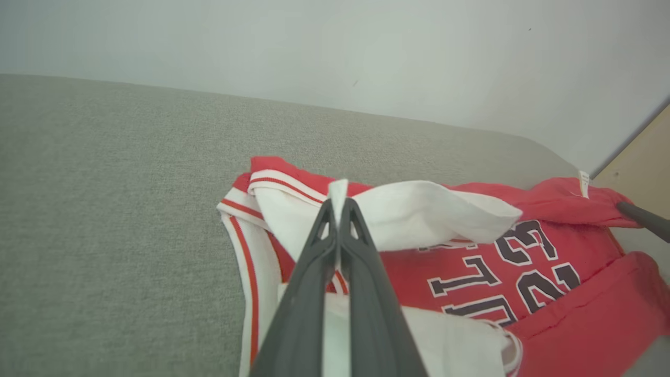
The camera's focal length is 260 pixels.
Query: So which is further, point (114, 62) or point (258, 152)?
Result: point (114, 62)
Query: So which is further, point (556, 350) or point (553, 107)?
Result: point (553, 107)
Query: So which is further, point (517, 321) or point (547, 240)?
Result: point (547, 240)
